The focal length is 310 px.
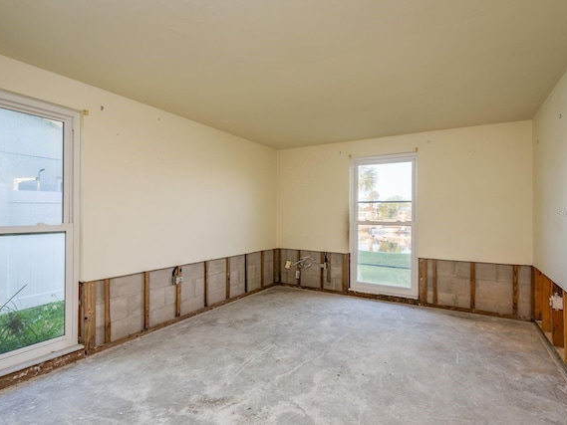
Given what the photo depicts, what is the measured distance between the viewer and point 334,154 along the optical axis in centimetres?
532

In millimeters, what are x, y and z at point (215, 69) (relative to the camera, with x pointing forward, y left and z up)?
(2617, 573, 1209)

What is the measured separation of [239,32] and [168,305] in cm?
305

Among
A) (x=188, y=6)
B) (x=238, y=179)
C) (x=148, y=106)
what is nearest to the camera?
(x=188, y=6)

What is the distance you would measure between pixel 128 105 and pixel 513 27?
3.35 m

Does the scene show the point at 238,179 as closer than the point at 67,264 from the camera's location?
No

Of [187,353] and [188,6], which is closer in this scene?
[188,6]

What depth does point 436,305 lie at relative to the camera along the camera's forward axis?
14.9ft

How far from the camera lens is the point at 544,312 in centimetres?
358

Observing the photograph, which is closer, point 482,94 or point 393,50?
point 393,50

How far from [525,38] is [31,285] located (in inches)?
167

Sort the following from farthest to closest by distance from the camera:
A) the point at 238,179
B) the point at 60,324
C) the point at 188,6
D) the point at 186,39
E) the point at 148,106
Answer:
the point at 238,179 > the point at 148,106 > the point at 60,324 > the point at 186,39 > the point at 188,6

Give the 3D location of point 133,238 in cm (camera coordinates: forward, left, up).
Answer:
(333, 162, -28)

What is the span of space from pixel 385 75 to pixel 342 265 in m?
3.27

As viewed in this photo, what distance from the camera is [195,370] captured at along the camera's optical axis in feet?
8.64

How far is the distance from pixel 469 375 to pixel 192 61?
11.2 feet

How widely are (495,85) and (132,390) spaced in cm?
406

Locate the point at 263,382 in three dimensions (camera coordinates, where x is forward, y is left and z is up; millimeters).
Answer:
(2460, 159, -1343)

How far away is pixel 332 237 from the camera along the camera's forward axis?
5.36m

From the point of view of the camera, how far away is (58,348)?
2727 mm

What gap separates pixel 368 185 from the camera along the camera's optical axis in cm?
512

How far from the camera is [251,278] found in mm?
5195

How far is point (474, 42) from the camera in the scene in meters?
2.22
